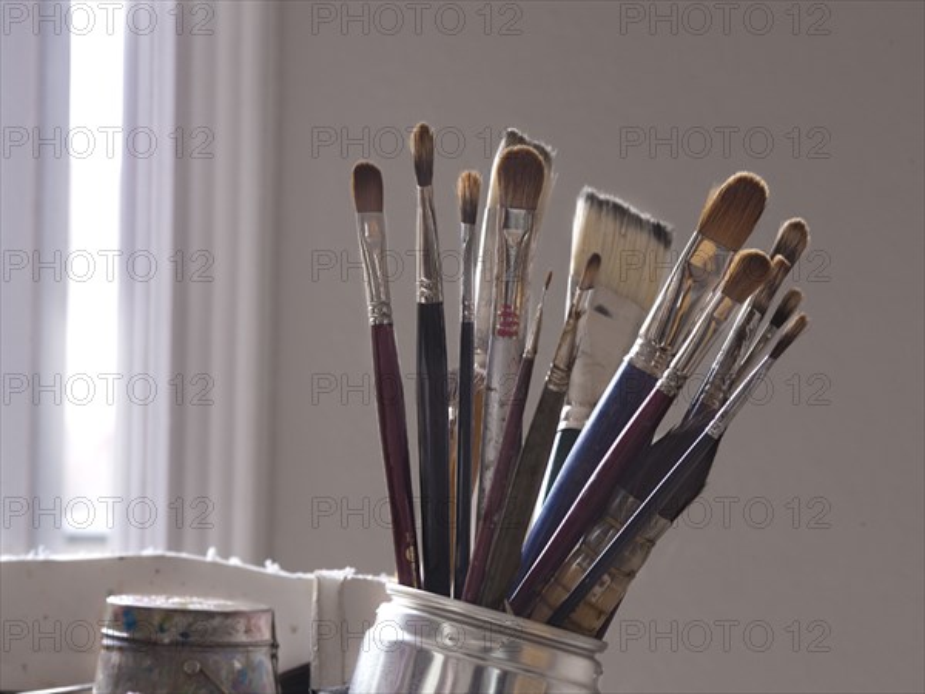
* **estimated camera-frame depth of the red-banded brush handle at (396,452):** 77.7 cm
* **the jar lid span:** 7.2 cm
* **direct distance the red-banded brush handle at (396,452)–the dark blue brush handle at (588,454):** 7.6 cm
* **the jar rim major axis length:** 8.5 cm
